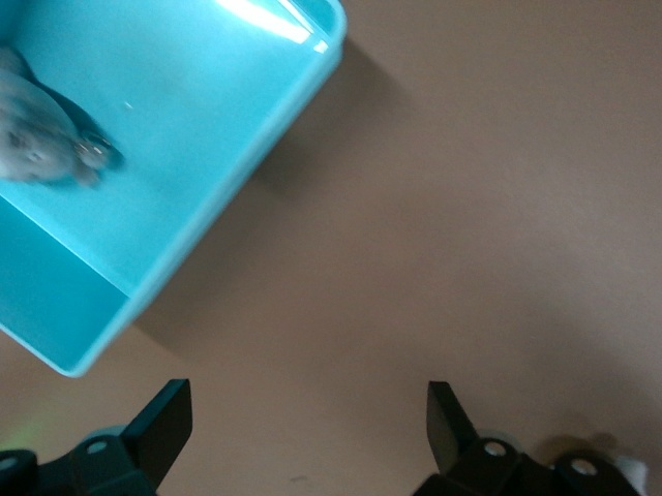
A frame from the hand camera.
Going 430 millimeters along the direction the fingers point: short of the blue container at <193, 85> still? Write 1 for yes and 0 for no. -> 0
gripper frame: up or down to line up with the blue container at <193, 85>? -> up
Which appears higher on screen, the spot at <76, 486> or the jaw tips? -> the jaw tips
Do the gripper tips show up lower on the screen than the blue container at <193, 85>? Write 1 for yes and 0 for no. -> 1
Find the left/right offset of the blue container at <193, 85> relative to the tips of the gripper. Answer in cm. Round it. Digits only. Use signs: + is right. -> -10
